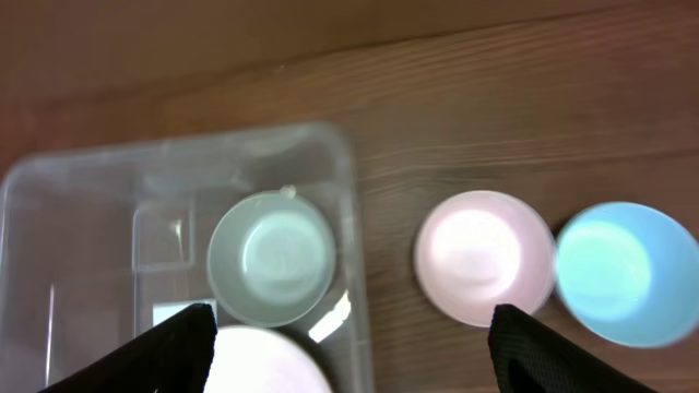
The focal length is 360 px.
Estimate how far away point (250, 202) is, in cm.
34.2
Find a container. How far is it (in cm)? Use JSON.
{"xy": [113, 211], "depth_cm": 41.0}
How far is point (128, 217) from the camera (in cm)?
40.6
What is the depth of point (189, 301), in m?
0.38
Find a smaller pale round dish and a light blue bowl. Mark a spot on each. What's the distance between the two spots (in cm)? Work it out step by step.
Smaller pale round dish: pixel (484, 247), depth ~ 35.9 cm
Light blue bowl: pixel (627, 258), depth ~ 34.3 cm
Difference in the image plane ~ 13.5 cm
Depth difference = 35.9 - 34.3 = 1.6 cm
Straight-line distance = sqrt(difference in the image plane**2 + depth difference**2) = sqrt(13.5**2 + 1.6**2) = 13.6 cm
